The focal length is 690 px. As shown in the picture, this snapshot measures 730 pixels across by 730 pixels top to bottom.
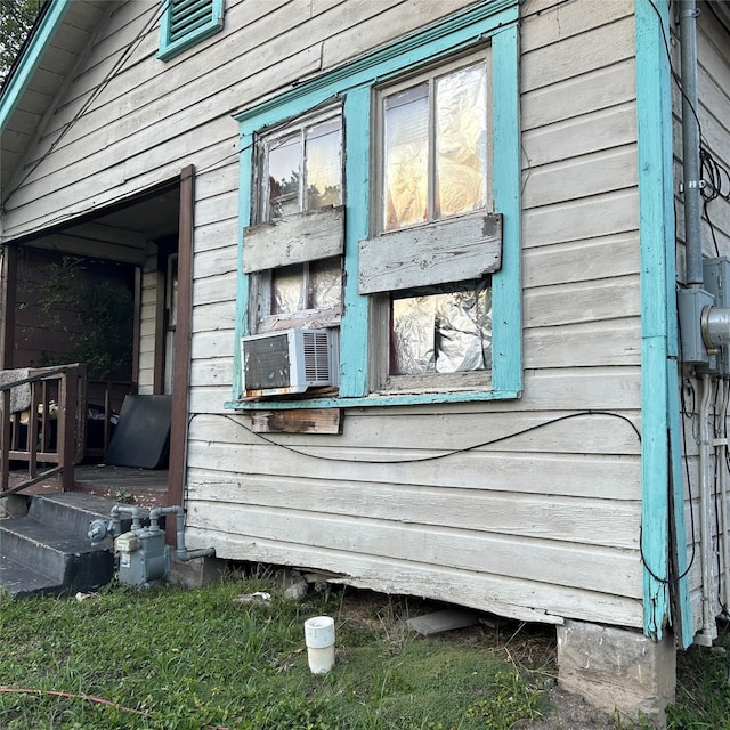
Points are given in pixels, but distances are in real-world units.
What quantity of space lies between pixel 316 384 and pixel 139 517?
64.4 inches

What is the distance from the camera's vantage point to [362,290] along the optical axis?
12.7ft

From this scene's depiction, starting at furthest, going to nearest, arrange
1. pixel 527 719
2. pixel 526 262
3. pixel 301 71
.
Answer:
pixel 301 71
pixel 526 262
pixel 527 719

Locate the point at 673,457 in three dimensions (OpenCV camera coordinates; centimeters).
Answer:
(126, 38, 281)

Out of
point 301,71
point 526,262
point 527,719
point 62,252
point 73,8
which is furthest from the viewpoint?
point 62,252

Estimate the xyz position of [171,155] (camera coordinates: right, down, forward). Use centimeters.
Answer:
(-151, -163, 535)

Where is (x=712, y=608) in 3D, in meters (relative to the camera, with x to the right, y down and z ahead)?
(1.55, 1.09, 3.06)

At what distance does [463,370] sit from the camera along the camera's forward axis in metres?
3.57

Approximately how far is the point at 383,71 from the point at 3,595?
392 cm

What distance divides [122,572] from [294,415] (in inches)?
62.3

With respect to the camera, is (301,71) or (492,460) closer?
(492,460)

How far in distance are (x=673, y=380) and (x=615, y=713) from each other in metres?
1.38

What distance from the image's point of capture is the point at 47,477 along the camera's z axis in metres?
5.84

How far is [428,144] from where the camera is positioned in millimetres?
3773

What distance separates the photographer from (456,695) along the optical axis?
9.39ft

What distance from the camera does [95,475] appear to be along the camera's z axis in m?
6.55

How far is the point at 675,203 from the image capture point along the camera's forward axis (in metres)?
3.02

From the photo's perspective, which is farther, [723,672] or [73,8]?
[73,8]

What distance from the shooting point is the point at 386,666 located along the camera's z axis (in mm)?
3186

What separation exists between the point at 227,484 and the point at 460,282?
83.7 inches

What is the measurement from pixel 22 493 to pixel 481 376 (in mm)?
4686

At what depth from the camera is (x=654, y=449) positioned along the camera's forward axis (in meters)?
2.79

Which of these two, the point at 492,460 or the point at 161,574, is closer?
the point at 492,460
